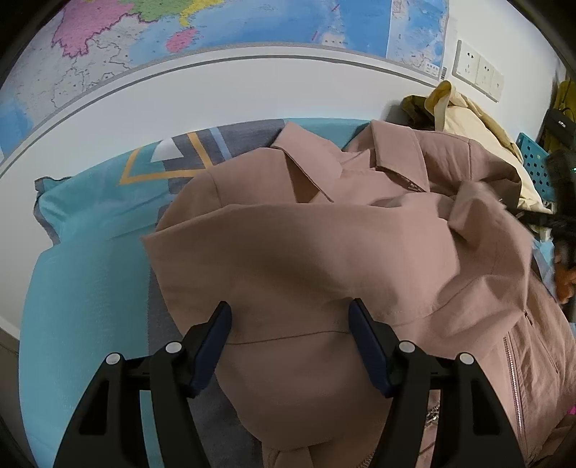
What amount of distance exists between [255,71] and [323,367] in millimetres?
297

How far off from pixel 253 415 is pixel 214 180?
0.162 metres

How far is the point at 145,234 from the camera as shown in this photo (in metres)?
0.188

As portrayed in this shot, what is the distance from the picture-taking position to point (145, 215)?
20.8 cm

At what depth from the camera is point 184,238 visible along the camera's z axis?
0.121 metres

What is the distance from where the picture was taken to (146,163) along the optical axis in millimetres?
231

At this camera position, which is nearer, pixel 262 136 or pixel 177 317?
pixel 177 317

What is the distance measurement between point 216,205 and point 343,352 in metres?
0.131

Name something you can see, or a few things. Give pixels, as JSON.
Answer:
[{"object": "dusty-pink jacket", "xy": [324, 259]}, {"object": "teal bedsheet", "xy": [83, 274]}, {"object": "blue basket", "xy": [536, 158]}, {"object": "wall map", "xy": [216, 36]}]

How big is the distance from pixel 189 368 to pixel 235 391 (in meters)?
0.049

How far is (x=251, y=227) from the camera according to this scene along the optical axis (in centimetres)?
11.9

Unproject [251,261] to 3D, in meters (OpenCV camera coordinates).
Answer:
(-0.020, 0.007, 0.120)

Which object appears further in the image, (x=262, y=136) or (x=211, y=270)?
(x=262, y=136)

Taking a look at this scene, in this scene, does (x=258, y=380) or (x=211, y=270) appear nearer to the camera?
(x=258, y=380)

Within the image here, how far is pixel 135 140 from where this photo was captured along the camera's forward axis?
0.707 feet

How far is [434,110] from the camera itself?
22.3 cm

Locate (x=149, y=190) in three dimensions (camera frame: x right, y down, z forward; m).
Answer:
(-0.186, -0.078, 0.248)

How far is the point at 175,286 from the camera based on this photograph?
0.121 meters
